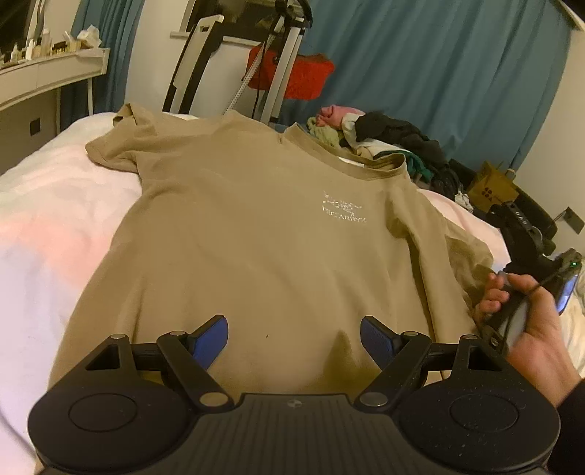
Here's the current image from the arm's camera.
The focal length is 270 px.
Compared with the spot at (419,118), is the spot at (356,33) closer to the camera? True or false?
true
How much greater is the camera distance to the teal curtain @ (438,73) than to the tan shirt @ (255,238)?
Estimated 34.1 in.
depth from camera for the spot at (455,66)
Around 40.9 in.
